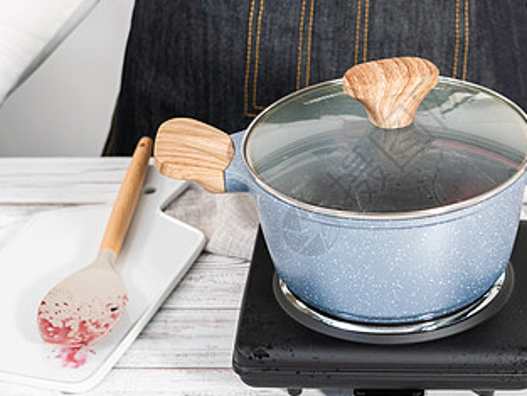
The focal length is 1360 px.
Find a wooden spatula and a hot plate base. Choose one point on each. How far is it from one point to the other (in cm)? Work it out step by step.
Wooden spatula: at (100, 278), depth: about 125.3 cm
Hot plate base: at (398, 363), depth: about 109.6 cm
Offset across the image: about 27.7 cm
Depth offset = 125.3 - 109.6 = 15.7 cm
Total distance = sqrt(offset across the image^2 + depth offset^2) = sqrt(27.7^2 + 15.7^2) = 31.8 cm
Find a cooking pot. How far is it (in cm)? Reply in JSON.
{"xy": [388, 186], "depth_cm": 104.5}
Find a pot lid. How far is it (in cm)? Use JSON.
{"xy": [389, 144], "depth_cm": 108.3}
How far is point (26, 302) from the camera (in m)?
1.27
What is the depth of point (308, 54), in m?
1.68
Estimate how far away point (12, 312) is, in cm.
125.5
